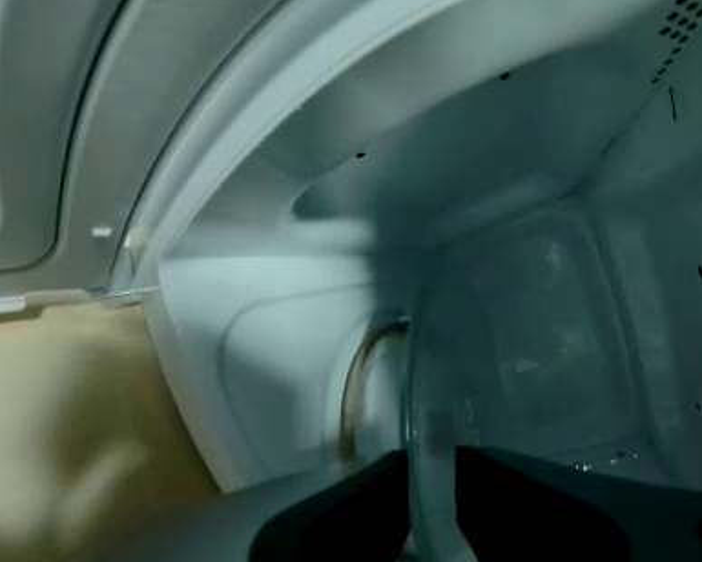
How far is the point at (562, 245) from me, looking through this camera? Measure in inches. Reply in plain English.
In camera coordinates, the point at (562, 245) has a depth of 8.4 in.
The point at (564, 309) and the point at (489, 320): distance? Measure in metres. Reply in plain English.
The point at (564, 309) and the point at (489, 320) are 0.078 m apart.
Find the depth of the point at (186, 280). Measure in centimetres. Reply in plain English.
The point at (186, 280) lies at roughly 9.3 cm from the camera.
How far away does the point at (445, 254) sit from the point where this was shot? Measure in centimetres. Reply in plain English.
The point at (445, 254) lies at roughly 27.5 cm from the camera.
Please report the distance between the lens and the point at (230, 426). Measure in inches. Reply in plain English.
The point at (230, 426) lies at roughly 3.4 in from the camera.
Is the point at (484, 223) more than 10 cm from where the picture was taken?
yes
